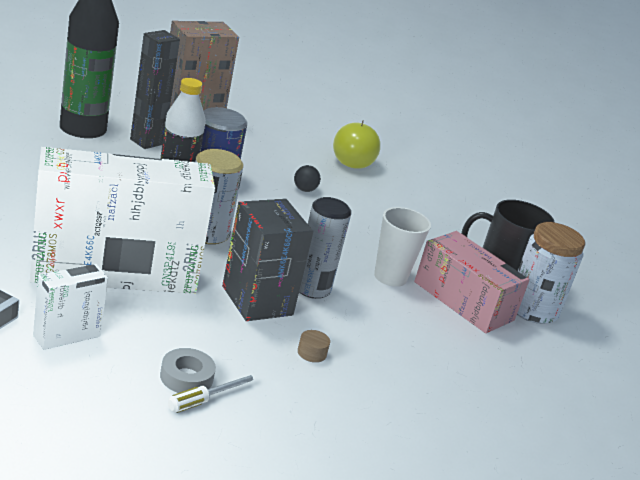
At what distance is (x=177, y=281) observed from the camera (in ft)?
4.466

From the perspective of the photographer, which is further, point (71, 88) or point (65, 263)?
point (71, 88)

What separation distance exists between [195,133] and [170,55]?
177 mm

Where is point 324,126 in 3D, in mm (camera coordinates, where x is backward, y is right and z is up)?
(-1912, 8, 206)

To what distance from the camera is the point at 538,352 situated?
4.687 feet

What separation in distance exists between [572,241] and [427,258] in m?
0.201

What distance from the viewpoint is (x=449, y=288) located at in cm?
146.9

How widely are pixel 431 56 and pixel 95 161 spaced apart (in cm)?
122.7

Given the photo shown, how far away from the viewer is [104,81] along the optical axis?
5.395ft

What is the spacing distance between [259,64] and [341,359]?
0.937m

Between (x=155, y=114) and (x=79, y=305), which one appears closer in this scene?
(x=79, y=305)

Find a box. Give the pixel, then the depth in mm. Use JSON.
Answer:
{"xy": [69, 306], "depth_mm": 1205}

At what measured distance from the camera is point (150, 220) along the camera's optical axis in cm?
130.5

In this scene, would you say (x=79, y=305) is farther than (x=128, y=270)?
No

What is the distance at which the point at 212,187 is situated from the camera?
1.296 m

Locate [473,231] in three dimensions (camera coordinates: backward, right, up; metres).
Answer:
(-1.687, 0.246, 0.014)

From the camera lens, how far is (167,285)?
136.2 centimetres

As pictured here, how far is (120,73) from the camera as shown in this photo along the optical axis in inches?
75.74
